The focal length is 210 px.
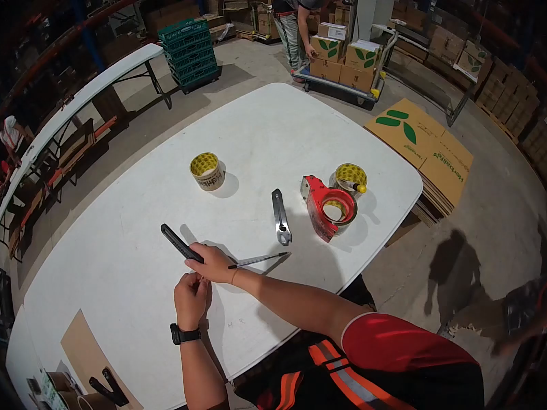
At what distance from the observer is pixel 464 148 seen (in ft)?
2.161

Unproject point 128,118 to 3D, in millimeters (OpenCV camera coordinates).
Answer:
(-1811, -1073, 1985)

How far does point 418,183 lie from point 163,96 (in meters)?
2.681

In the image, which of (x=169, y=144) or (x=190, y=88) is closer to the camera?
(x=169, y=144)

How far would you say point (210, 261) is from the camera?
41.0cm

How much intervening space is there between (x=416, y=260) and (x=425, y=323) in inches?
17.65

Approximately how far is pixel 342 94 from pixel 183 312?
2239 millimetres

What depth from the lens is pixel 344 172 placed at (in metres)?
0.525

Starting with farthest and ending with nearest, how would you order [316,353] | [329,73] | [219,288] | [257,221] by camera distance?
1. [329,73]
2. [257,221]
3. [219,288]
4. [316,353]

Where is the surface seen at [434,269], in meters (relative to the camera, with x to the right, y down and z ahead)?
(1.114, 0.443, 1.086)

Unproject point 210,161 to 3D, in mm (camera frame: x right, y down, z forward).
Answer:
(-179, -122, 570)

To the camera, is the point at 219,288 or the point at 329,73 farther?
the point at 329,73

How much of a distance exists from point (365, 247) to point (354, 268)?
0.195ft

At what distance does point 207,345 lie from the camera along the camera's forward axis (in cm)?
37.6

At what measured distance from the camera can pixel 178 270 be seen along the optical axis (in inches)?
18.71

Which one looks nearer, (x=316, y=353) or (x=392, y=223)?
(x=316, y=353)

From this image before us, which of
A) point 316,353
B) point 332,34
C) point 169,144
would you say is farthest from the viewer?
point 332,34

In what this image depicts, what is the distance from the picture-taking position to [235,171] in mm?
590

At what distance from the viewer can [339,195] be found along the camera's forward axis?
0.448m

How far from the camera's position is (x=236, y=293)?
1.432ft

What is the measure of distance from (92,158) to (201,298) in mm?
2685

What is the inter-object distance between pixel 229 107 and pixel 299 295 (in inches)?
28.23

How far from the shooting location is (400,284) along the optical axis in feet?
3.579
